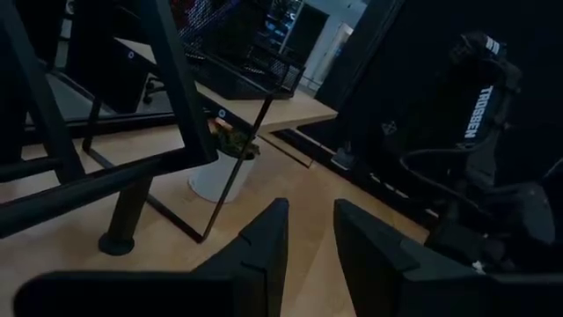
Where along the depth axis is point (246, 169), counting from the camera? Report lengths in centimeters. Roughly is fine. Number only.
40
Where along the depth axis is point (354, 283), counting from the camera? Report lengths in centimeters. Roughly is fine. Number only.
8
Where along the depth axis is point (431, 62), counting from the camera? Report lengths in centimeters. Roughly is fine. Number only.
100
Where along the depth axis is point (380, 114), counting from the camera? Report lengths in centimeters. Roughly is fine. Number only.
109
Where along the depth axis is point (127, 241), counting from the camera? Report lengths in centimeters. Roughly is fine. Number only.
27
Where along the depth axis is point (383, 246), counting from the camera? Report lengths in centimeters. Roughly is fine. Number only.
7
